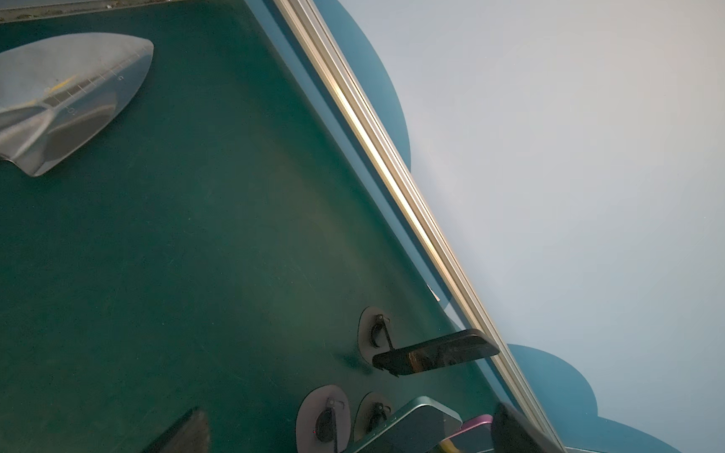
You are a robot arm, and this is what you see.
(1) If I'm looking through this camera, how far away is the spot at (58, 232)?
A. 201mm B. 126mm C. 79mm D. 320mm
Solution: A
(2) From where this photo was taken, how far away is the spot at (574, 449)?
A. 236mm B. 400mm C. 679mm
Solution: C
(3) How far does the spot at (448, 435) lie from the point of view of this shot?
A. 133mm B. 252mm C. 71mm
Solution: B
